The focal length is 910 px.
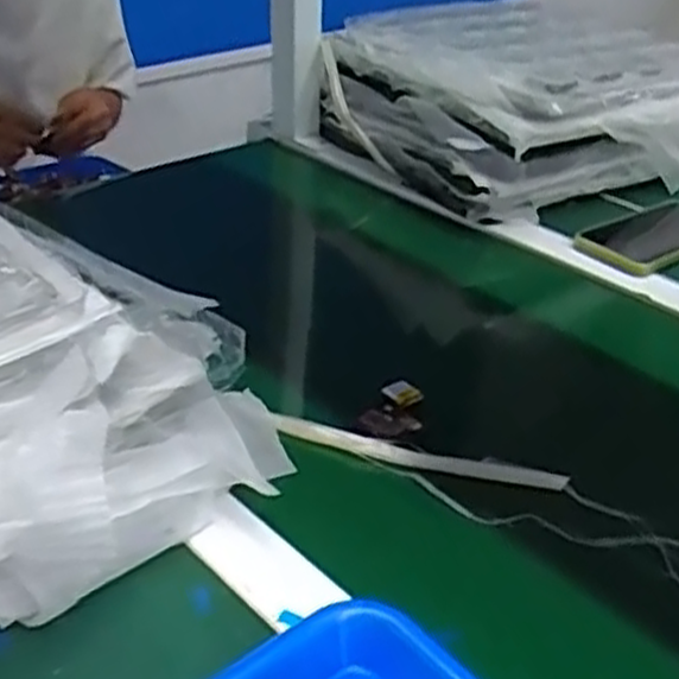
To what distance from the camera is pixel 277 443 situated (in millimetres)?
568

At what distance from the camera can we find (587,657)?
58.5 cm

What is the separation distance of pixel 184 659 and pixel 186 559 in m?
0.056

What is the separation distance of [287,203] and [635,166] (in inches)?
14.98

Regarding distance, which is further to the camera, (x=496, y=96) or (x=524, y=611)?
(x=496, y=96)

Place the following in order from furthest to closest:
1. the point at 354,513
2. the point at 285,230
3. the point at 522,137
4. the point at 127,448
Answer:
the point at 285,230
the point at 522,137
the point at 354,513
the point at 127,448

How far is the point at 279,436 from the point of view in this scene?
0.571m

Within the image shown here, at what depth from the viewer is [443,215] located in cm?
85.9

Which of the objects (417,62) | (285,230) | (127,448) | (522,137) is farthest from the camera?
(285,230)

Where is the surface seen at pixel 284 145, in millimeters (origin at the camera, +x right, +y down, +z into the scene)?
(-60, -213, 995)

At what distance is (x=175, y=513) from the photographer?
1.575 ft

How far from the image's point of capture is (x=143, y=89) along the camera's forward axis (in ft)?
5.239

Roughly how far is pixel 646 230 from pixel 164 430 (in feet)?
2.001

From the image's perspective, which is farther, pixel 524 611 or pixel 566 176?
pixel 566 176

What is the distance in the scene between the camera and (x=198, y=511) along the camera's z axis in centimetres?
49.4

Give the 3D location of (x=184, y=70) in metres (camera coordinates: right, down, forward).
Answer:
(-0.277, -0.480, 1.619)

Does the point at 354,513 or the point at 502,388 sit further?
the point at 502,388

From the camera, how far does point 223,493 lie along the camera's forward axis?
50.9cm

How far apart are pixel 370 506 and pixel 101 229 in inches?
22.78

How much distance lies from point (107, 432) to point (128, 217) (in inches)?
24.79

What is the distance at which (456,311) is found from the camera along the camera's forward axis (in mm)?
901

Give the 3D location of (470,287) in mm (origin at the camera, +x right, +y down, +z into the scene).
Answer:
(123, -48, 854)

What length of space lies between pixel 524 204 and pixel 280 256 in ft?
1.185
